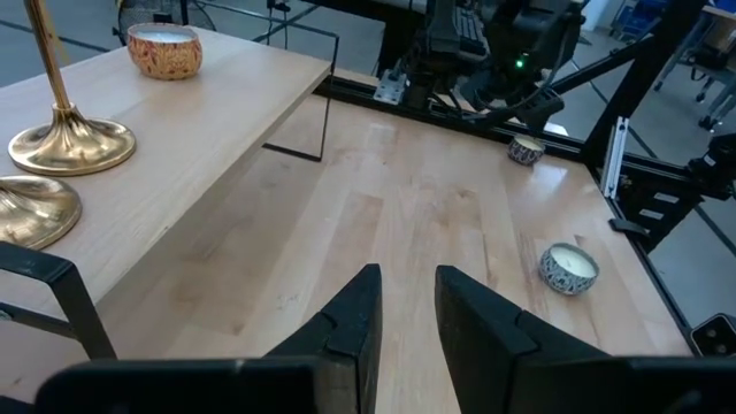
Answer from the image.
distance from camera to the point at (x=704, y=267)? 218.2 centimetres
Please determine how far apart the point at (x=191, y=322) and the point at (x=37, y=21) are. 24.0 centimetres
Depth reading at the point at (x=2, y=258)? 13.6 centimetres
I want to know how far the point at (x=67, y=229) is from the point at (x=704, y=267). 293.8 centimetres
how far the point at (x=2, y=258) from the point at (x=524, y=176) 66.3 centimetres
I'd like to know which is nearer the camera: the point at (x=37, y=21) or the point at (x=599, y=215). the point at (x=37, y=21)
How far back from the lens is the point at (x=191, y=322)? 32.7 centimetres
